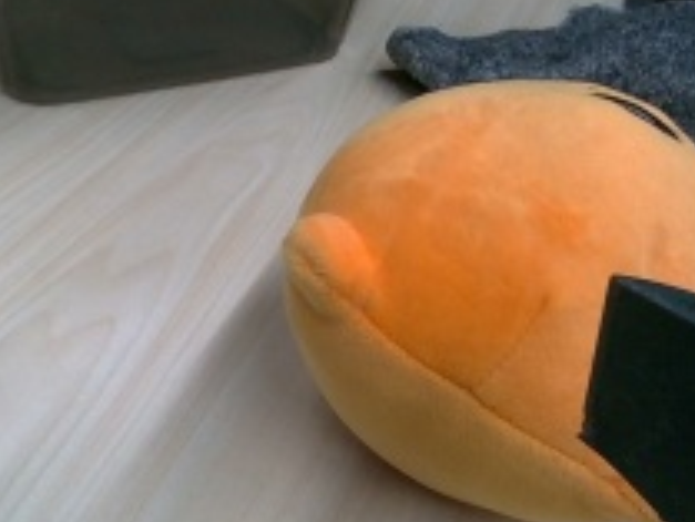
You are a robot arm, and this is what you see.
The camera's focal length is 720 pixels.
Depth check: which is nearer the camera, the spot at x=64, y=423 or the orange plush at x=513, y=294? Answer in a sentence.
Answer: In the depth comparison of the spot at x=64, y=423 and the orange plush at x=513, y=294, the closer one is the orange plush at x=513, y=294.
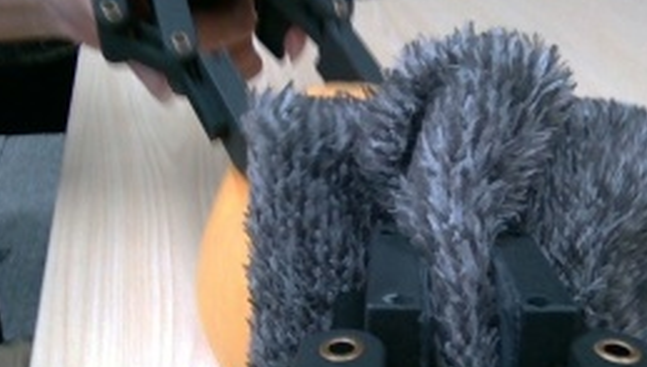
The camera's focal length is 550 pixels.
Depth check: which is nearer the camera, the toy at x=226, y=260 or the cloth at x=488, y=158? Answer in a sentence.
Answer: In the depth comparison of the toy at x=226, y=260 and the cloth at x=488, y=158, the closer one is the cloth.
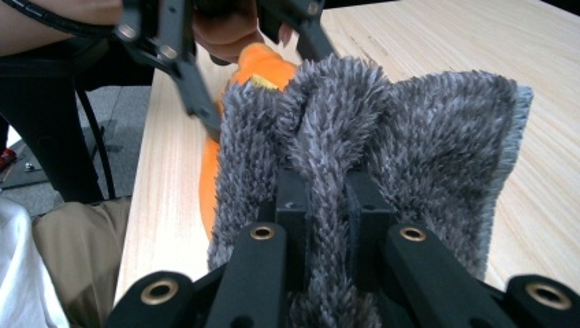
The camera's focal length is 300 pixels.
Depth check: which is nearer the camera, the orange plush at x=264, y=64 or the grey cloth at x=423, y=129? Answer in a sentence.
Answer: In the depth comparison of the orange plush at x=264, y=64 and the grey cloth at x=423, y=129, the closer one is the grey cloth.
